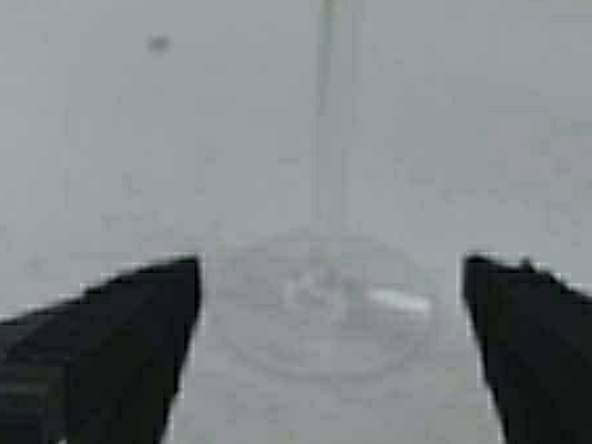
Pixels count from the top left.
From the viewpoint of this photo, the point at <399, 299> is 0.26 metres away.
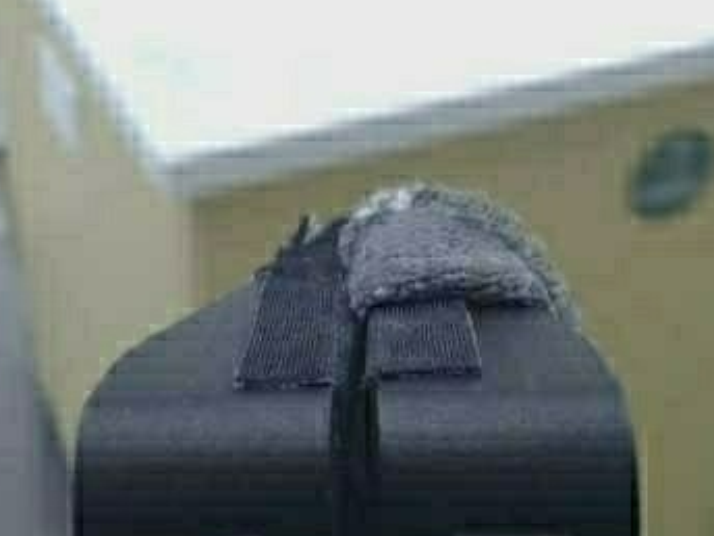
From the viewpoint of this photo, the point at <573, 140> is 1.02 metres away.
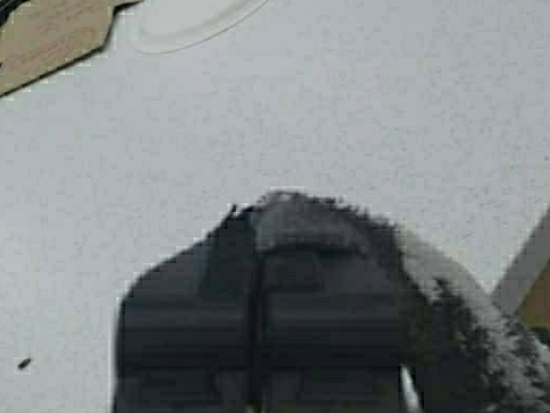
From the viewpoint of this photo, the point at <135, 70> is 0.73 metres away.
